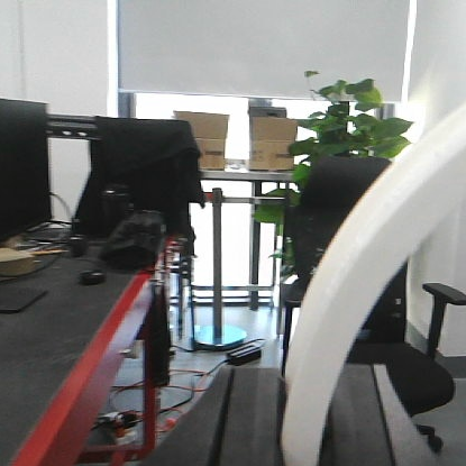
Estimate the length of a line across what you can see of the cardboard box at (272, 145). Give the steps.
Actual size ≈ 25.2 cm
Edge pixels: (272, 170), (274, 118)
Size in pixels = √((274 - 272)² + (170 - 118)²) = 52 px
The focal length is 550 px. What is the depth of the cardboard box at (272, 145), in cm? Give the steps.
Distance = focal length · actual size / size in pixels = 550 · 25.2 / 52 = 266.5 cm
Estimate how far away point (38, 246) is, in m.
1.70
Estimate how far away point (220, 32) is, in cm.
303.1
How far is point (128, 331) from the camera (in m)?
1.20
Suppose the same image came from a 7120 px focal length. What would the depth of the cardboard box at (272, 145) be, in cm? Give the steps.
Distance = focal length · actual size / size in pixels = 7120 · 25.2 / 52 = 3450.5 cm
